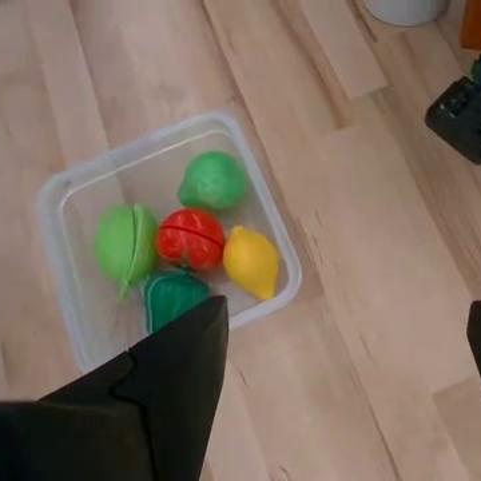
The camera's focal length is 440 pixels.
the yellow lemon along-axis distance ahead of gripper - 217 millimeters
gripper lateral delta to the yellow lemon - left by 54 millimeters
jaw tip to the red tomato distance - 242 millimeters
